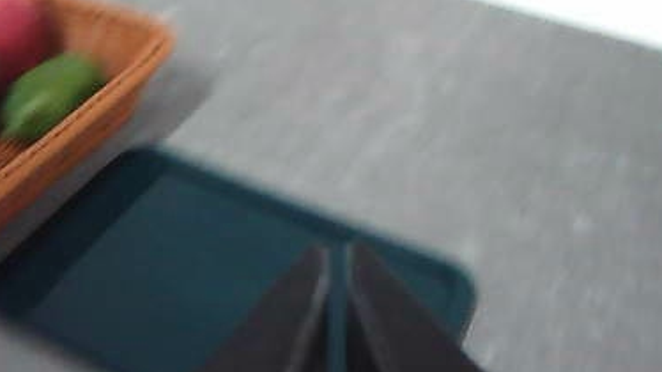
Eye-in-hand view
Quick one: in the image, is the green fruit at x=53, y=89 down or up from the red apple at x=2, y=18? down
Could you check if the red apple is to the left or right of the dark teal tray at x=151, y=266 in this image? left
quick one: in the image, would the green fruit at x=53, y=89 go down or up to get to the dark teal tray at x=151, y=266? down
